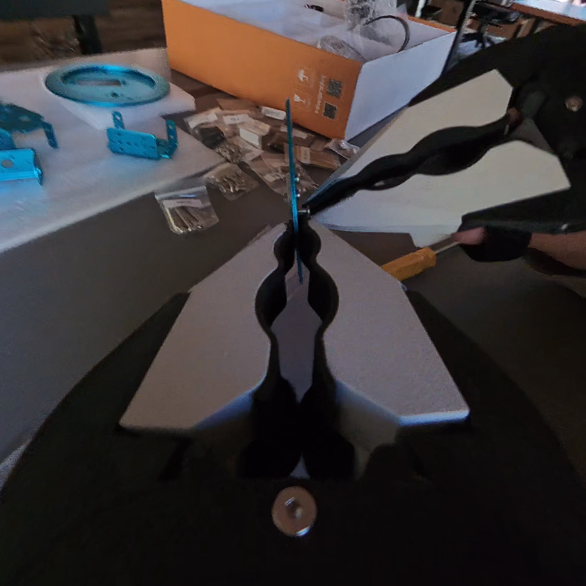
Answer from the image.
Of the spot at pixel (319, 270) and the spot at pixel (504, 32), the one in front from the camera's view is the spot at pixel (319, 270).
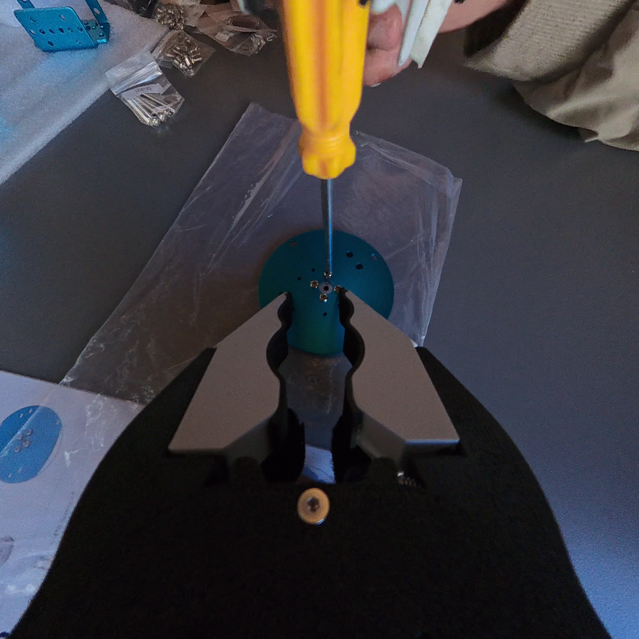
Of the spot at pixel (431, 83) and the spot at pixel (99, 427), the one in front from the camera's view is the spot at pixel (99, 427).
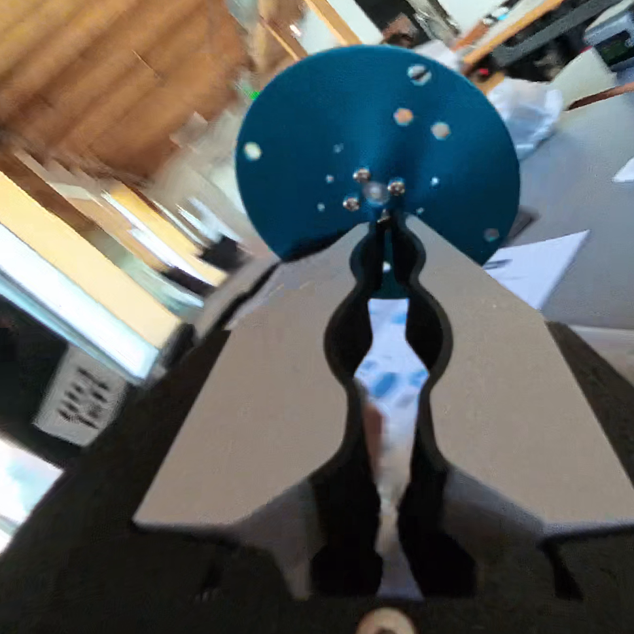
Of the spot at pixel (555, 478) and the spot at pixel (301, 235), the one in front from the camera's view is the spot at pixel (555, 478).
